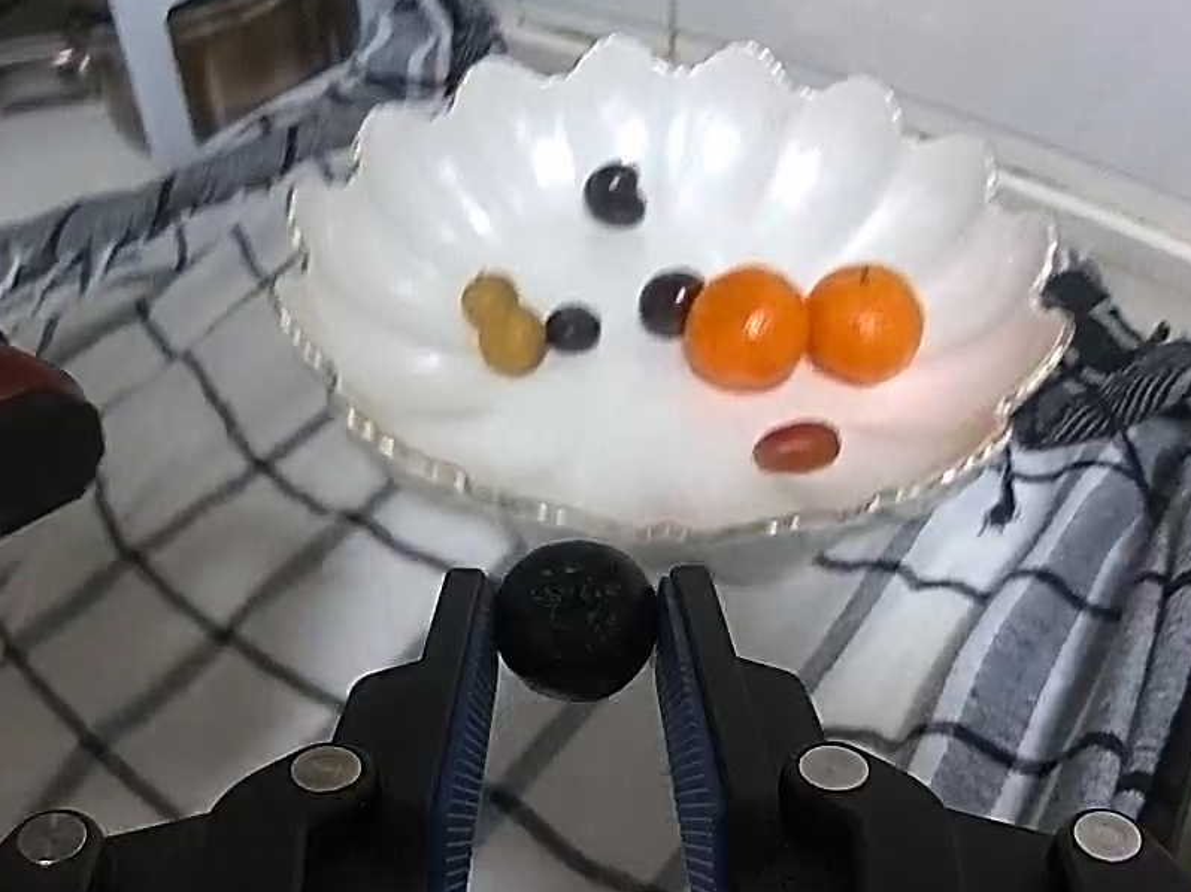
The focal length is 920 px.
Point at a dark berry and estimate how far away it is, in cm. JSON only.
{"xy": [573, 325], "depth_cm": 34.9}
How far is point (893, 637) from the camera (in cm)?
26.5
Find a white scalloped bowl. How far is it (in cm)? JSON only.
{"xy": [615, 448], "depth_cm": 32.0}
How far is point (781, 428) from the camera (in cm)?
30.7
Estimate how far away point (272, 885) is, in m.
0.062
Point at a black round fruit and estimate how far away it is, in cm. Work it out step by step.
Location: (573, 609)
Edge pixels: (575, 540), (575, 700)
Size in pixels = 700 − 540 = 160 px
True size ≈ 2.2 cm
Depth = focal length × true size ÷ size in pixels = 920 × 2.2 ÷ 160 = 12.7 cm
